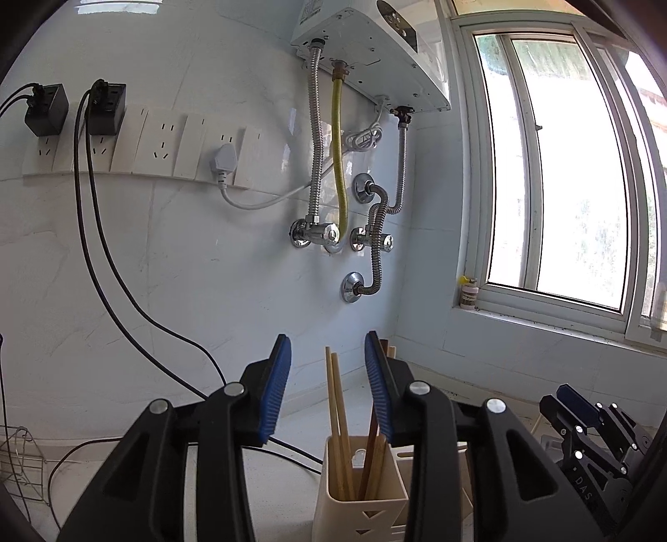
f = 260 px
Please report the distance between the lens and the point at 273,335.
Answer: The point at 273,335 sits about 41.6 centimeters away.
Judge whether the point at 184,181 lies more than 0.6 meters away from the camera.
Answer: Nope
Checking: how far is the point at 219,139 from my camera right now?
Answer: It's 28.1 centimeters away.
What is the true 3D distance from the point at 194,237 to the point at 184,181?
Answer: Estimated: 7.5 centimeters.
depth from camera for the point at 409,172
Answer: Depth: 63.0 centimeters.
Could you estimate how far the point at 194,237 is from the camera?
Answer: It's roughly 29.8 centimeters from the lens.
